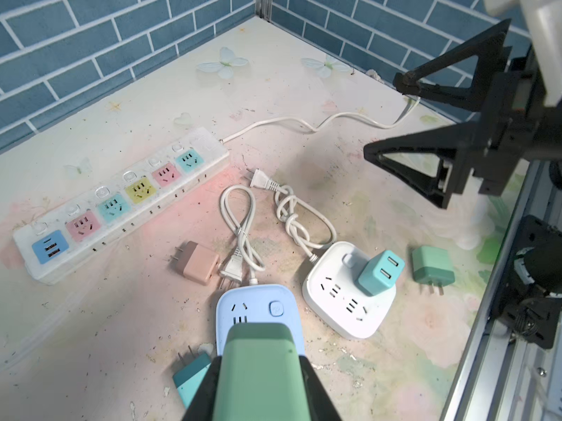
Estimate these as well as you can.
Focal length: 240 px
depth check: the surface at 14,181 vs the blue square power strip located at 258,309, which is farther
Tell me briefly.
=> I think the surface at 14,181.
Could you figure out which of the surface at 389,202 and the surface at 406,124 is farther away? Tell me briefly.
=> the surface at 406,124
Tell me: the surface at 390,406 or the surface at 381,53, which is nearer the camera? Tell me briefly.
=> Closer: the surface at 390,406
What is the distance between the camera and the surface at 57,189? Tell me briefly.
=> The surface at 57,189 sits about 33.3 cm away.
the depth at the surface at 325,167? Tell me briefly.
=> Estimated at 43.1 cm.
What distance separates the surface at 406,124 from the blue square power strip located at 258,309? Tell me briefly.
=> That's roughly 46.9 cm.
